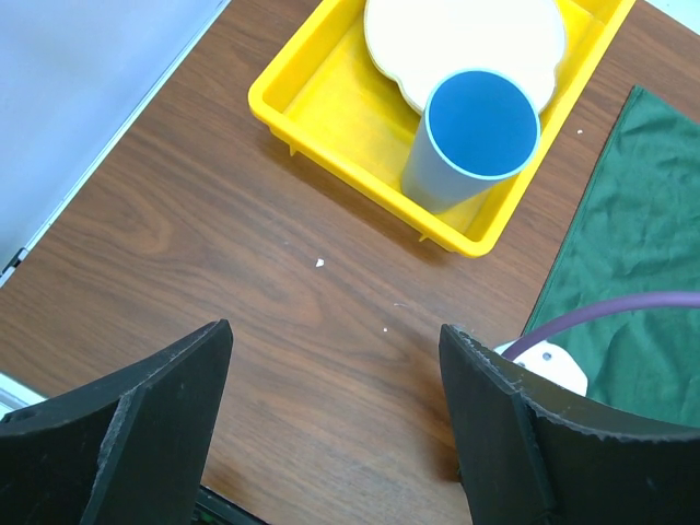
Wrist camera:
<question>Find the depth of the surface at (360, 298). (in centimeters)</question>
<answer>40.4 centimetres</answer>
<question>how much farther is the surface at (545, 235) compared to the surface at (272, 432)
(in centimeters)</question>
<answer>6.6 centimetres</answer>
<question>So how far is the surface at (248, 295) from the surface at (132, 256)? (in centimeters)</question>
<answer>11.0 centimetres</answer>
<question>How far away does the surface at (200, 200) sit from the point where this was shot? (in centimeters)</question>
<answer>40.0 centimetres</answer>
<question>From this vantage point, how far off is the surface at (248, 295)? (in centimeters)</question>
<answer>39.1 centimetres</answer>
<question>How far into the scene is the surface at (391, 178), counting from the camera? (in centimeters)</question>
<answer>42.8 centimetres</answer>
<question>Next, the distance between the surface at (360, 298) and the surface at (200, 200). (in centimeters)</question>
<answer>17.6 centimetres</answer>
